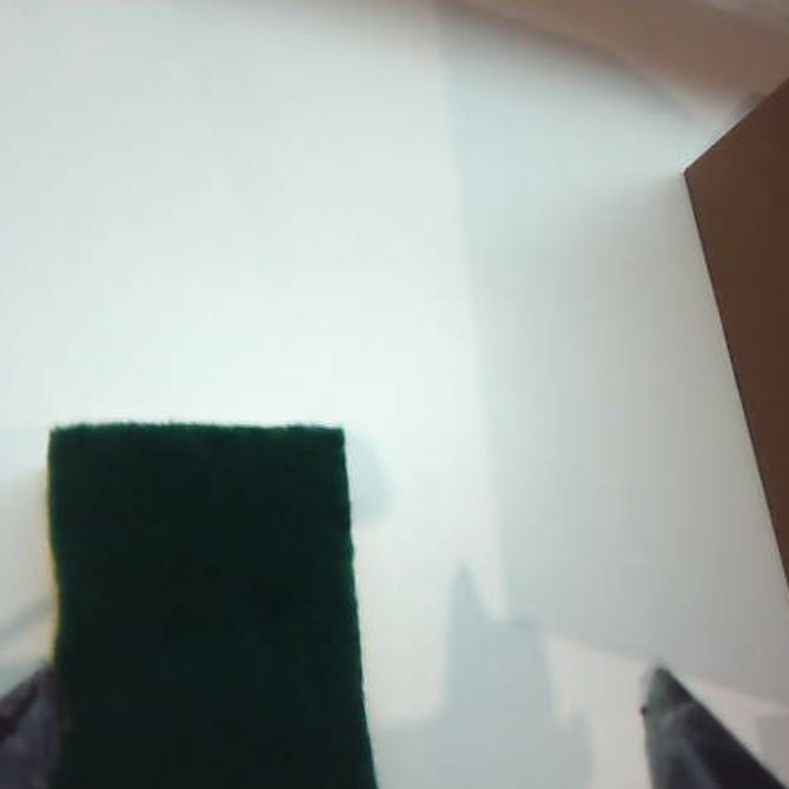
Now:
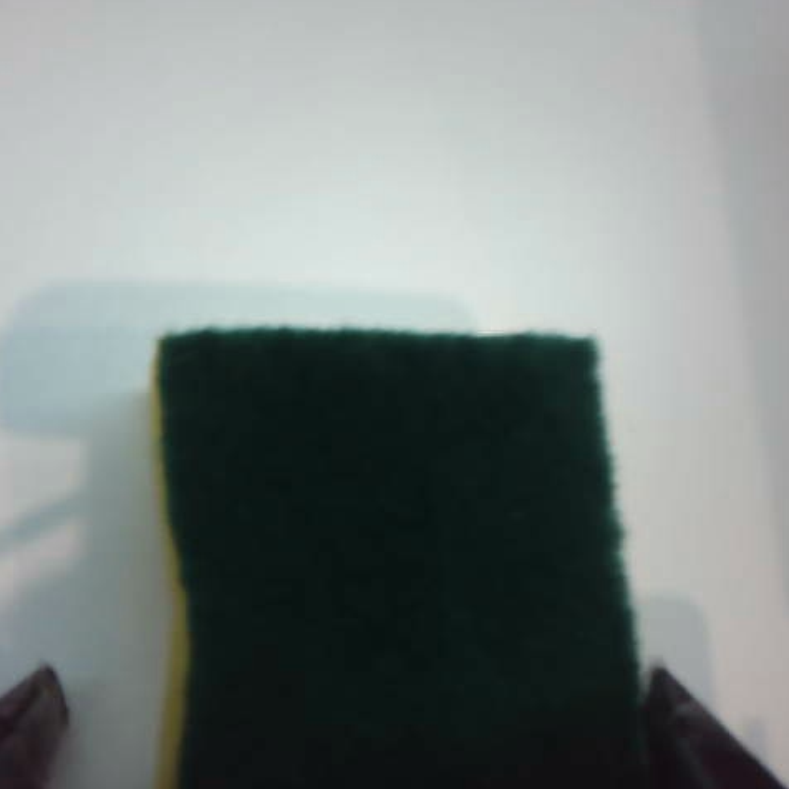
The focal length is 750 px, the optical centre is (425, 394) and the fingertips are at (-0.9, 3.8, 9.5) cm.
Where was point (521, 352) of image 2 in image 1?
[293, 437]
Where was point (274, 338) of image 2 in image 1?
[126, 430]
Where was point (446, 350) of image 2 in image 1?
[241, 436]
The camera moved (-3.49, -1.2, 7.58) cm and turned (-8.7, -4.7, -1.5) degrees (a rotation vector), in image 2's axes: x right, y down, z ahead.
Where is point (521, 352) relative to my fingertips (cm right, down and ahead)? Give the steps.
Same point in image 1: (293, 437)
Lens distortion: small
With the camera's turn undone = (293, 437) rotated by (8.7, 4.7, 1.5) degrees = (356, 320)
Parallax in x = 356 - 521 = -165 px
Pixels from centre = 356 - 425 = -69 px
Depth = (focal length * move right - pixels from centre * move ahead) / parallax = (750 * (-3.49) - (-69) * 7.58) / (-165) = (-2617.5 - (-523.02)) / (-165) = -2094.48 / (-165) = 12.7 cm
Right of the camera = (x - centre x) * depth / focal length = (521 - 425) * 12.7 / 750 = 1.6 cm
Down from the camera = (y - centre y) * depth / focal length = (352 - 394) * 12.7 / 750 = -0.7 cm
From the fingertips = (right, down, depth) - fingertips = (1.6, -0.7, 12.7) - (-0.9, 3.8, 9.5) = (2.5, -4.5, 3.2) cm
Would the fingertips close on that exact spot? no
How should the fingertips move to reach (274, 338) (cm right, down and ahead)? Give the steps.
Same point in image 1: (126, 430)
Lens distortion: small
With the camera's turn undone = (126, 430) rotated by (8.7, 4.7, 1.5) degrees = (195, 309)
Parallax in x = 195 - 274 = -79 px
Pixels from centre = 195 - 425 = -230 px
Depth = (focal length * move right - pixels from centre * move ahead) / parallax = (750 * (-3.49) - (-230) * 7.58) / (-79) = (-2617.5 - (-1743.4)) / (-79) = -874.1 / (-79) = 11.1 cm
Right of the camera = (x - centre x) * depth / focal length = (274 - 425) * 11.1 / 750 = -2.2 cm
Down from the camera = (y - centre y) * depth / focal length = (338 - 394) * 11.1 / 750 = -0.8 cm
From the fingertips = (right, down, depth) - fingertips = (-2.2, -0.8, 11.1) - (-0.9, 3.8, 9.5) = (-1.3, -4.6, 1.6) cm
Would the fingertips close on that exact spot? no
